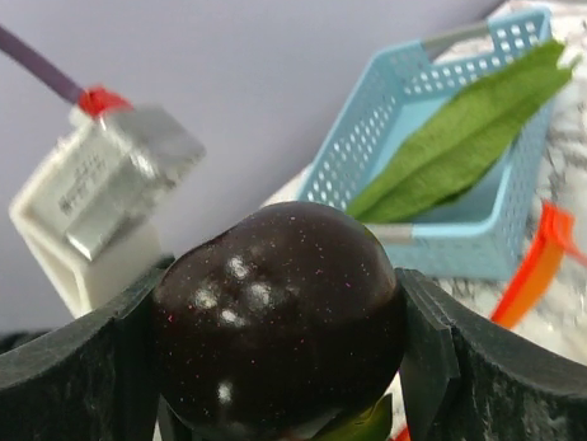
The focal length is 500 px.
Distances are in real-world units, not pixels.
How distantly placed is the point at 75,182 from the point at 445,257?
12.96 inches

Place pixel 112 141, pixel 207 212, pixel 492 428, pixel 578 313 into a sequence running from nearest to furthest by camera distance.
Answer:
pixel 492 428
pixel 112 141
pixel 578 313
pixel 207 212

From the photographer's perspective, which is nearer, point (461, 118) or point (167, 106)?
point (461, 118)

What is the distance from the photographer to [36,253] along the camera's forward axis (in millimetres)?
145

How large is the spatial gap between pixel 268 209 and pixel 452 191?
0.317 meters

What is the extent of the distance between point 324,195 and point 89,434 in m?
0.457

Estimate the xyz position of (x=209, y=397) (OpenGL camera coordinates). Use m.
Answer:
(-0.017, -0.036, -0.103)

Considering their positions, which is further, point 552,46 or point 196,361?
point 552,46

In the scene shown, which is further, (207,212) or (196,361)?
(207,212)

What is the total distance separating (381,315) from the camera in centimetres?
11.2

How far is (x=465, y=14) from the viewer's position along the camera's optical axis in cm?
72.3

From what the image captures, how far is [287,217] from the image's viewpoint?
0.393ft

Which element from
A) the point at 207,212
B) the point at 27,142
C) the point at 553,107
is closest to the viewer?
the point at 553,107

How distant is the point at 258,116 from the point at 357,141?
0.519 feet

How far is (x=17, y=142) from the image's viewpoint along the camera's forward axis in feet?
1.891

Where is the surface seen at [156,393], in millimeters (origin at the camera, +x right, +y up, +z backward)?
(-33, -42, -122)

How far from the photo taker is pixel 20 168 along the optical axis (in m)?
0.590

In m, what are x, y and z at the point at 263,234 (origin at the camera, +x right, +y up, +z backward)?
(-0.007, -0.003, -0.115)

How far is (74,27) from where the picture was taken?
1.793 feet

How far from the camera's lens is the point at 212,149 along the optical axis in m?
0.668

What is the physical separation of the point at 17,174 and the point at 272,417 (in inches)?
23.33

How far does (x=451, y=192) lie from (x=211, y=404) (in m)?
0.350

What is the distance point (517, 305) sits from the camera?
383 millimetres
